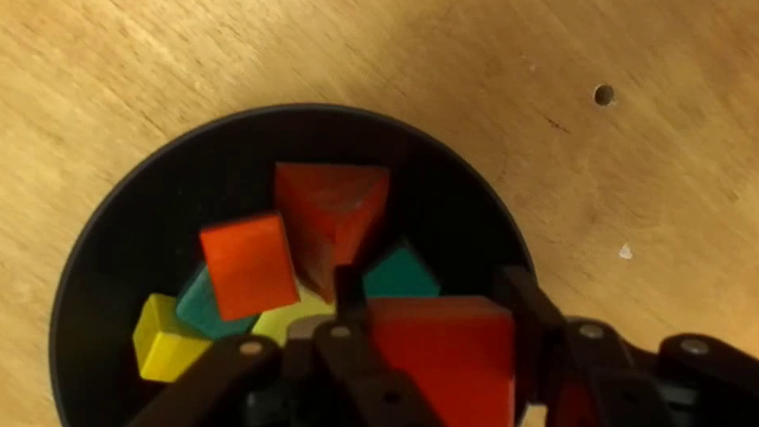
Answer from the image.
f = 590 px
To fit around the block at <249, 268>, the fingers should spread 29 millimeters.
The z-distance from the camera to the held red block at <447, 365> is 151 millimeters.
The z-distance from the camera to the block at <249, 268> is 203 millimeters.
